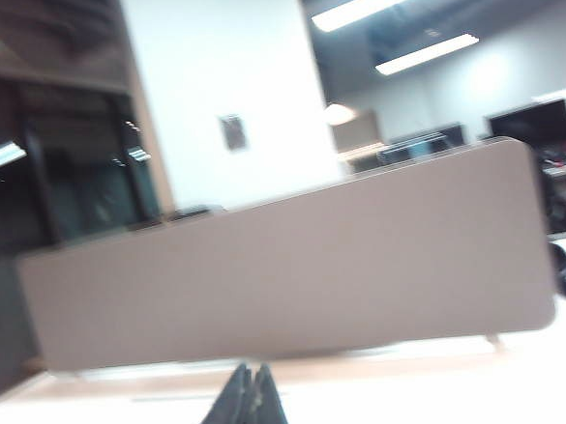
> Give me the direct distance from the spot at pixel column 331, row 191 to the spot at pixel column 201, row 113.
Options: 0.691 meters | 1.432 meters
1.432 meters
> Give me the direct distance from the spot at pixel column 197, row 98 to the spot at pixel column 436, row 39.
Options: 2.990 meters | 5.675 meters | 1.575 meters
2.990 meters
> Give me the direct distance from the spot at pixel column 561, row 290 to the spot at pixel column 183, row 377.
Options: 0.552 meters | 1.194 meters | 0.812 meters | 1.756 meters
0.812 meters
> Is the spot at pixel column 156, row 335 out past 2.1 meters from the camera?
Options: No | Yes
No
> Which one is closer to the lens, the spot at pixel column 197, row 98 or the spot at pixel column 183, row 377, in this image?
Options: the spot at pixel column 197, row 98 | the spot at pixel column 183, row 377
the spot at pixel column 183, row 377
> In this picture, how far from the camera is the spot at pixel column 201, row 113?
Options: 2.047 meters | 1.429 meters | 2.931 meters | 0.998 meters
2.047 meters
